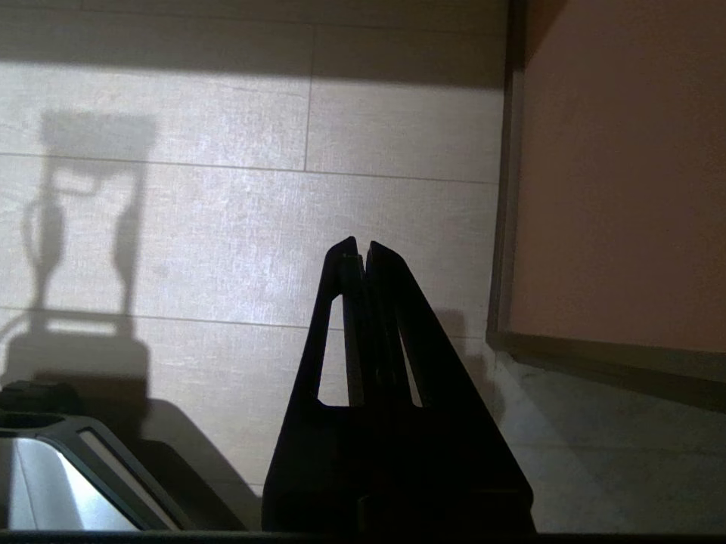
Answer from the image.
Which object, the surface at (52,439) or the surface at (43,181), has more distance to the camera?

The surface at (43,181).

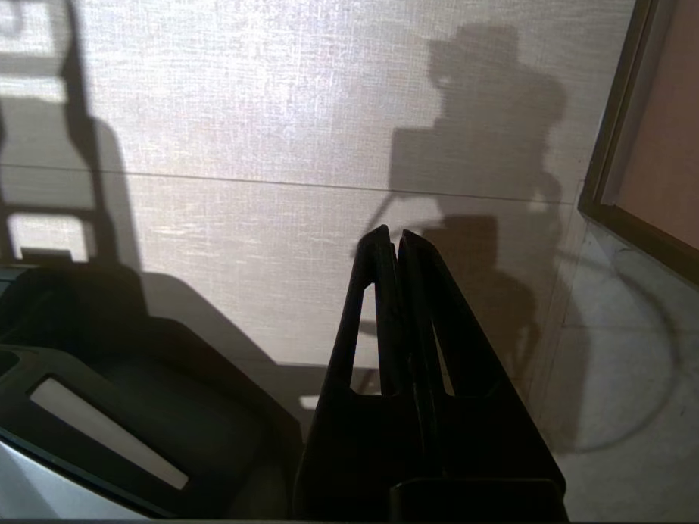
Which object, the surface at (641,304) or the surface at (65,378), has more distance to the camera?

The surface at (641,304).

